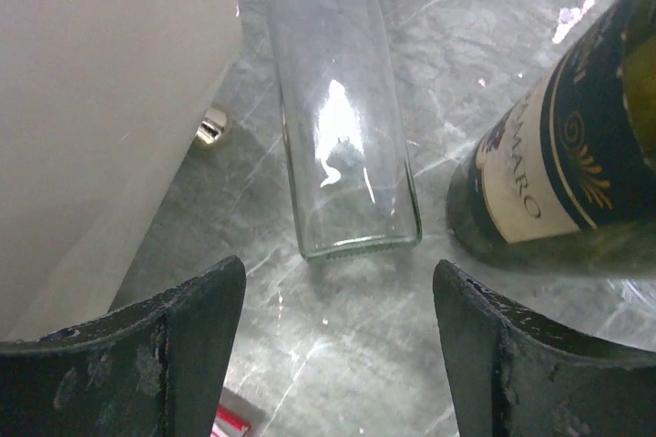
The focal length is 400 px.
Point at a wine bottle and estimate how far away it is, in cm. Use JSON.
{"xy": [610, 152], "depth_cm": 8.0}
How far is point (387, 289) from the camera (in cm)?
21.2
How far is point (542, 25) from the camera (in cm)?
23.1
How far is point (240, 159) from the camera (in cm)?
22.1
